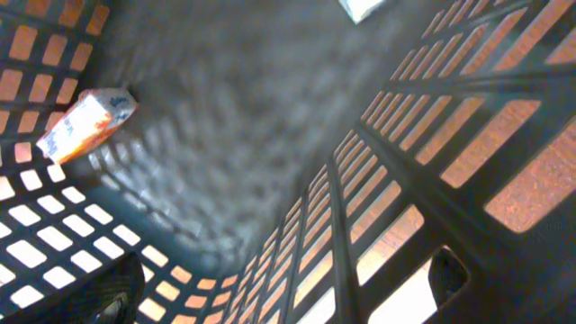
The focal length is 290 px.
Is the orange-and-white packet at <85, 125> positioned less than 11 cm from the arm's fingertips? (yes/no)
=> No.
